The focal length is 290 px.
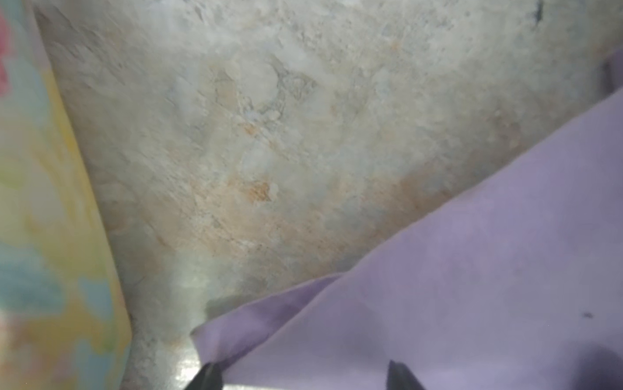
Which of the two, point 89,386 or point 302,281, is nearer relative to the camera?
point 89,386

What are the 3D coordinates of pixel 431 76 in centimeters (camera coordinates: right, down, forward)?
(4.0, -3.7, 10.0)

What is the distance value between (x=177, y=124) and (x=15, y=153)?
4.1 centimetres

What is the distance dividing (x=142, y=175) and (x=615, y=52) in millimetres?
163

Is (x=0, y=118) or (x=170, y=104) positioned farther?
(x=170, y=104)

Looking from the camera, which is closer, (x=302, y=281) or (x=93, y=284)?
(x=93, y=284)

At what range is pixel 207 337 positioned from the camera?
103 millimetres

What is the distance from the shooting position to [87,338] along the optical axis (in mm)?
73

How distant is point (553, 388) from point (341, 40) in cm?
13.7

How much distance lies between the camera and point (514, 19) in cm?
10.0

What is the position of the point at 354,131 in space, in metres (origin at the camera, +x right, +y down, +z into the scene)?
(0.014, -0.020, 0.101)

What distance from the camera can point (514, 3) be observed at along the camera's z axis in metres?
0.100

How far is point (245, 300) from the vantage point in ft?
0.343

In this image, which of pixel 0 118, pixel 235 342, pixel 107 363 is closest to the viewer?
pixel 0 118

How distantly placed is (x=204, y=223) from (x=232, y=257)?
1.5 cm

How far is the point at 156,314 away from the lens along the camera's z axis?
0.103 metres

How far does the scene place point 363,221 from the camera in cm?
10.5

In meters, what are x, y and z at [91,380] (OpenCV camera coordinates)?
(-0.058, 0.046, 0.074)

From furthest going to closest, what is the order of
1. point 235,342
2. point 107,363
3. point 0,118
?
point 235,342
point 107,363
point 0,118

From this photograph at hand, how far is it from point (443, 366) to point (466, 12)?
11.1 cm

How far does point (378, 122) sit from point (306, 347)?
7.5cm

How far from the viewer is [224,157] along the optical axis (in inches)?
3.87

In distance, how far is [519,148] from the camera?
0.106 m
